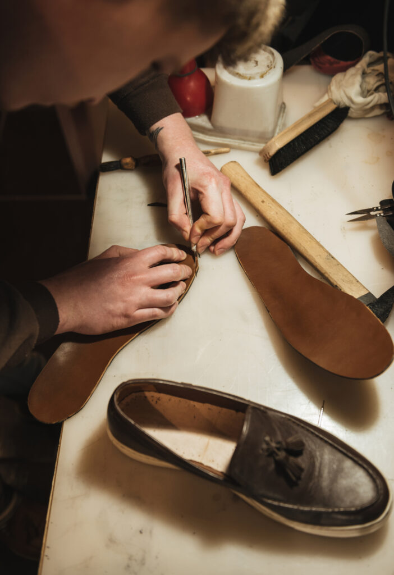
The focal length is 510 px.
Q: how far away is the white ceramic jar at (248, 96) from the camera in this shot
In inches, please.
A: 24.5 in
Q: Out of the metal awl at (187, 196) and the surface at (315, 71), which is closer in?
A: the metal awl at (187, 196)
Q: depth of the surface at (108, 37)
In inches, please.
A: 12.4 in
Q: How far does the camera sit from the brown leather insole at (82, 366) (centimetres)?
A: 53.3 cm
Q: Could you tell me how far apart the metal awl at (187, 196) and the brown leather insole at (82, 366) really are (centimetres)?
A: 21.5 cm
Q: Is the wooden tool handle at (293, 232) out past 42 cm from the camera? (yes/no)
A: yes
